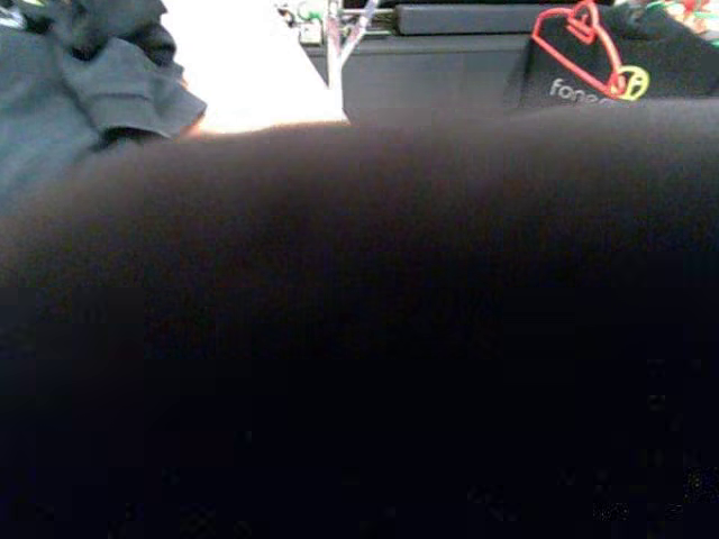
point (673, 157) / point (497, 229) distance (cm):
2.6
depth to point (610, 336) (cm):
6.1
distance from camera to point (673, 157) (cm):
6.1
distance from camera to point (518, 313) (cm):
6.2
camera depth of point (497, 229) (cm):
6.4
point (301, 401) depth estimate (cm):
6.2
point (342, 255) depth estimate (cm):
6.4
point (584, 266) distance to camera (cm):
6.1
